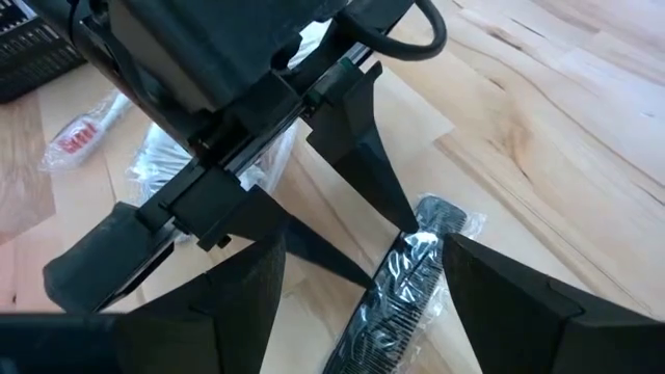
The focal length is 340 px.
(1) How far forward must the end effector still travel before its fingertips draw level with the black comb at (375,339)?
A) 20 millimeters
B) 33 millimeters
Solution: B
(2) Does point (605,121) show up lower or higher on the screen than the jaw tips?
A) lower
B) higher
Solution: B
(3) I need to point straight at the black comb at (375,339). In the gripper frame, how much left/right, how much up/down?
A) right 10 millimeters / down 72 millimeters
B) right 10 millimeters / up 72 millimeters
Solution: A
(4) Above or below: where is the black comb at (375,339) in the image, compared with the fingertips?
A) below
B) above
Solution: A
